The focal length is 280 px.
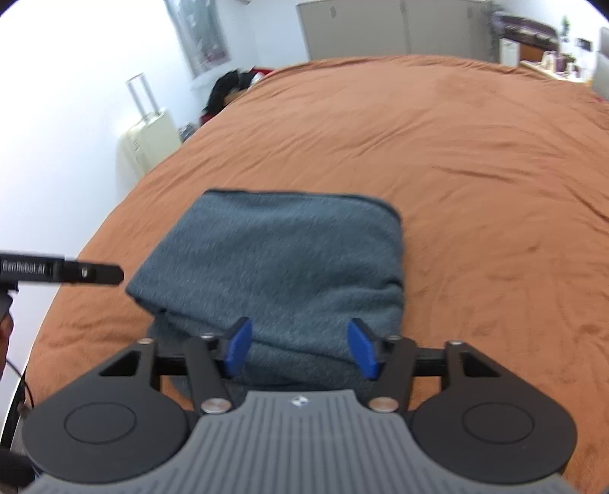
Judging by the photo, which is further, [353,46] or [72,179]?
[353,46]

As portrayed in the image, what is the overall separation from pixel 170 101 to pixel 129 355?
8.842ft

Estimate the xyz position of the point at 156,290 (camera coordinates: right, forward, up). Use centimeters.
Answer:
(-13.5, 22.6, -3.2)

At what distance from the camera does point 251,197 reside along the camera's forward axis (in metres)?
0.289

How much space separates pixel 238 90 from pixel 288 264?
112.51 inches

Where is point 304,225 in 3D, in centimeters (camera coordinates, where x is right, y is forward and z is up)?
(-0.2, 24.2, 2.5)

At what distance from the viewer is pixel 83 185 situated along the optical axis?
52.84 inches

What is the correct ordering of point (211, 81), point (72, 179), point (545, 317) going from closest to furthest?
point (545, 317) < point (72, 179) < point (211, 81)

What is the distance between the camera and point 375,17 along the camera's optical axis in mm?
2488

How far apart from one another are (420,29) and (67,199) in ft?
12.831

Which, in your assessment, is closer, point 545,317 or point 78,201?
point 545,317

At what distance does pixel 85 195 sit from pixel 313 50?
326.6 centimetres

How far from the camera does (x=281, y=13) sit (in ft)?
9.079

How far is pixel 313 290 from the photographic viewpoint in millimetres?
214

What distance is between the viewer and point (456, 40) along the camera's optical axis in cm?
232.7

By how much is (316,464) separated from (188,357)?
5.5 centimetres

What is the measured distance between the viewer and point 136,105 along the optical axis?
1602mm

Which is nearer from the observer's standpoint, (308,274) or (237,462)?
(237,462)

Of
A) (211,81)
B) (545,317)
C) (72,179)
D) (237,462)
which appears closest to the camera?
(237,462)

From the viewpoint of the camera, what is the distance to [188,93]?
2256mm

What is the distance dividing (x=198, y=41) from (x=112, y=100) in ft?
4.671

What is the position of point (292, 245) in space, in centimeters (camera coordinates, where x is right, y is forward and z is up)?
(-1.2, 23.3, 0.8)

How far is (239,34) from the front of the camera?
9.297ft
